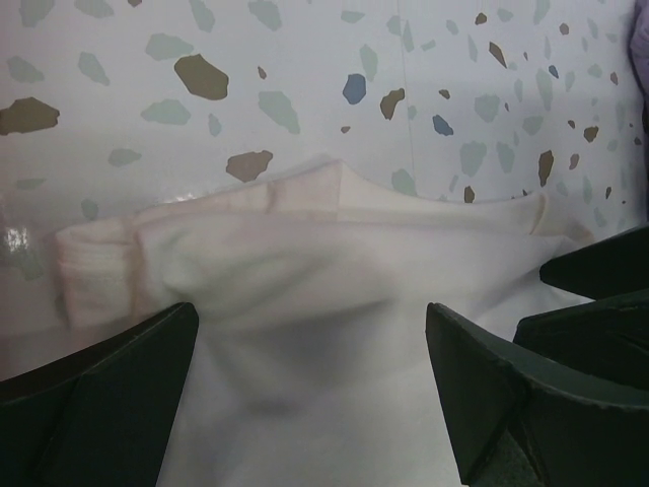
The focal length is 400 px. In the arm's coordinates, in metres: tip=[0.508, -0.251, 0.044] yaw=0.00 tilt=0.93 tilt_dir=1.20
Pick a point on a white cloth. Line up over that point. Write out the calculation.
White cloth: at (311, 271)
Spot straight below the gripper: (297, 307)
Error right in the picture ≈ 0.005 m
Error up in the picture ≈ 0.015 m
Picture right, in the arm's axes = (cos(yaw), sin(yaw)) = (cos(0.00), sin(0.00)) = (1.000, 0.000)
Picture up, in the arm's axes = (-sin(yaw), cos(yaw)) = (0.000, 1.000)
Move = error right · picture right + error up · picture up = 0.005 · (1.000, 0.000) + 0.015 · (0.000, 1.000) = (0.005, 0.015) m
New position = tip + move = (0.508, -0.251) + (0.005, 0.015) = (0.513, -0.236) m
Length of the move = √(0.005² + 0.015²) = 0.016 m
Already lined up (within 0.02 m)? 0.016 < 0.02, so yes
